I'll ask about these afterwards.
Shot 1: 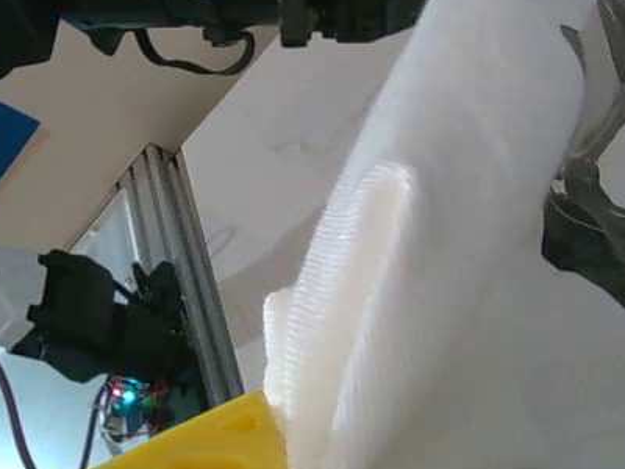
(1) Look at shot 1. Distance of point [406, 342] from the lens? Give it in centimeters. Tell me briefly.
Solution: Close to 6.1cm.
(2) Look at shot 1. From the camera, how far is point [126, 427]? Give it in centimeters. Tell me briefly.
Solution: 56.0cm or so.
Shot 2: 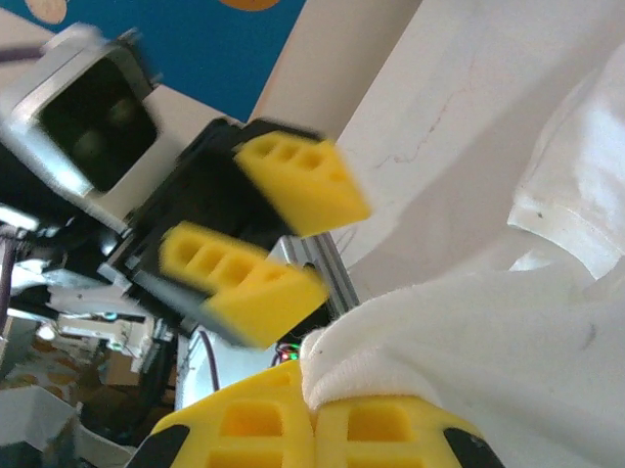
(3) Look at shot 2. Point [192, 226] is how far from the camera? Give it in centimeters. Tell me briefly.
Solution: 18.6cm from the camera.
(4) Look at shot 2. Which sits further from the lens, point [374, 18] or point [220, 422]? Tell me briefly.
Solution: Farther: point [374, 18]
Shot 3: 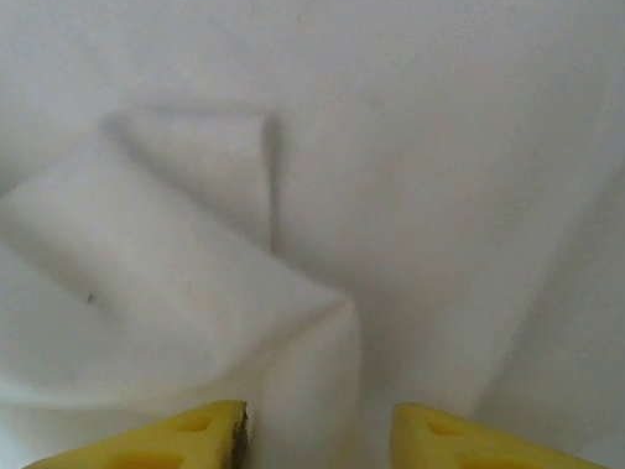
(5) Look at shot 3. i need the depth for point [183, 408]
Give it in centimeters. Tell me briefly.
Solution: Depth: 10.0cm.
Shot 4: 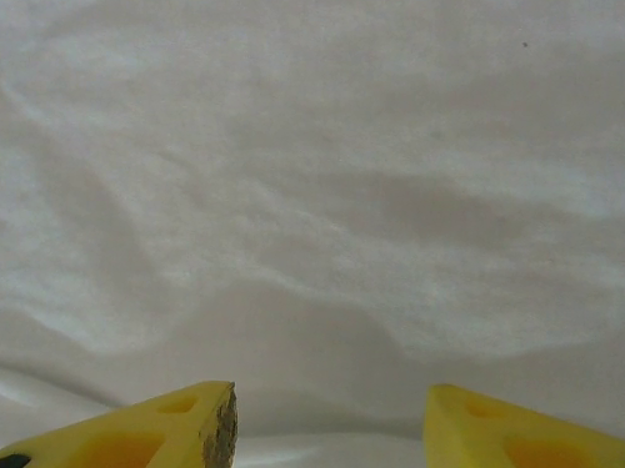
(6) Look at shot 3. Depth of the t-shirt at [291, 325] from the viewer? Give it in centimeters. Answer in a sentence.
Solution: It's roughly 9.5cm from the lens.
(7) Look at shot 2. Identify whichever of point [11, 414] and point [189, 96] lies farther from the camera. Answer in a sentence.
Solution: It's point [11, 414].
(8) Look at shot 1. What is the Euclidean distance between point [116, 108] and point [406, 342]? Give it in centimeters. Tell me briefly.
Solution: Roughly 73.2cm.
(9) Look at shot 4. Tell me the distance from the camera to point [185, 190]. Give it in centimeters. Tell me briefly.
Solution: Close to 14.0cm.
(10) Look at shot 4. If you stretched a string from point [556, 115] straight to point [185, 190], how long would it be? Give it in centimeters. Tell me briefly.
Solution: Estimated: 9.9cm.
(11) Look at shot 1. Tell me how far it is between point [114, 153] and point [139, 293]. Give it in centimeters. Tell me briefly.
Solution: Around 23.1cm.
